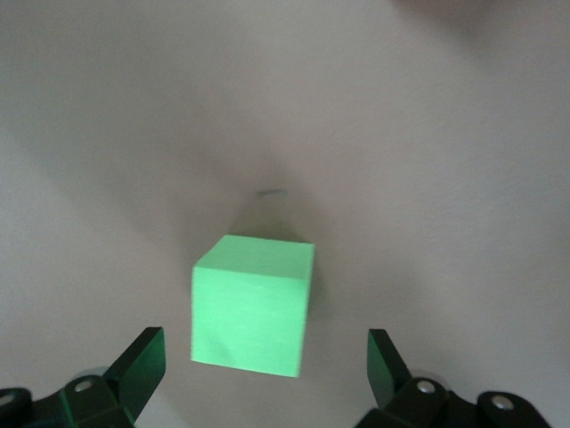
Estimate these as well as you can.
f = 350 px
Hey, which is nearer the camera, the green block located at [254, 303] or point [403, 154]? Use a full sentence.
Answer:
Comparing the green block located at [254, 303] with point [403, 154], the nearer to the camera is the green block located at [254, 303].
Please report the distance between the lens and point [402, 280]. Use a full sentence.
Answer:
The camera sees point [402, 280] at a depth of 23.2 cm.
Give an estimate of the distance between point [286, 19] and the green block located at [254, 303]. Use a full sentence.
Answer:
The 3D distance between point [286, 19] and the green block located at [254, 303] comes to 16.3 cm.
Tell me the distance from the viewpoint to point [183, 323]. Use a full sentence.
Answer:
The distance between the lens and point [183, 323] is 26.2 cm.
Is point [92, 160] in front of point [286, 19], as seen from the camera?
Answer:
No
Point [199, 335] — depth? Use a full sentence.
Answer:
The range from the camera to point [199, 335] is 18.5 cm.
